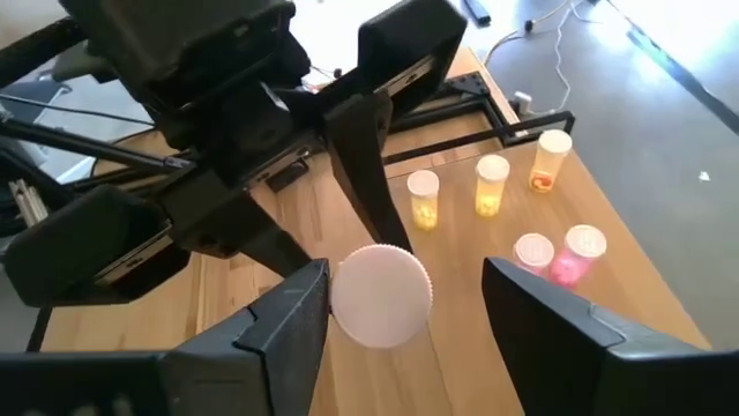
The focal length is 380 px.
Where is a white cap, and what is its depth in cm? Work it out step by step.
Pixel: (381, 283)
Endpoints: (381, 245), (381, 347)
Span in pixels = 347 − 245 = 102 px
Physical span ≈ 2.7 cm
Distance from the camera = focal length × physical span ÷ span in pixels = 380 × 2.7 ÷ 102 = 10.1 cm
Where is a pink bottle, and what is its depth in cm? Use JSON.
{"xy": [583, 249], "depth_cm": 26.4}
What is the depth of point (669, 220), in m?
1.345
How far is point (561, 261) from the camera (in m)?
0.296
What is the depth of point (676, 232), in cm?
131.6
